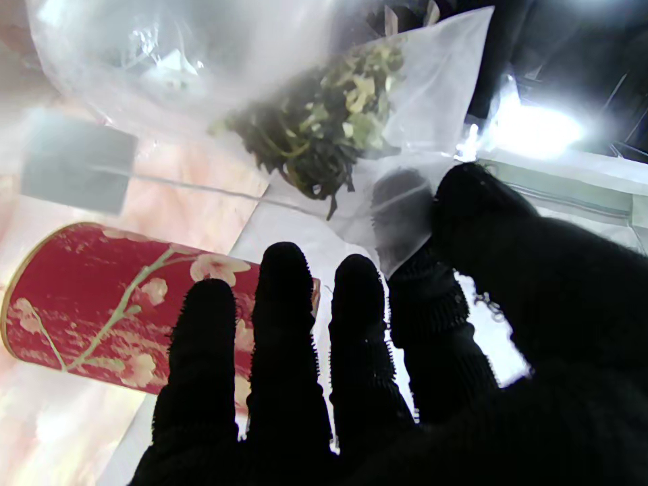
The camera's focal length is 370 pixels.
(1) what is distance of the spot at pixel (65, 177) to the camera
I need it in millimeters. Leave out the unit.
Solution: 259
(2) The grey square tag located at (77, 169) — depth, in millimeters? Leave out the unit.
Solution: 269
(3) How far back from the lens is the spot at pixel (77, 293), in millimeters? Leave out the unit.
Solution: 235
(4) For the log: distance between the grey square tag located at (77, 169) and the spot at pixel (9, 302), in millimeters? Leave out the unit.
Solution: 95
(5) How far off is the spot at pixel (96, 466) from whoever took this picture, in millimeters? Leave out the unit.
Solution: 381
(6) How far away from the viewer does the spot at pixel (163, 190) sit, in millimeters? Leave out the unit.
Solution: 390
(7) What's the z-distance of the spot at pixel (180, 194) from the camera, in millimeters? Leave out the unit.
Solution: 424
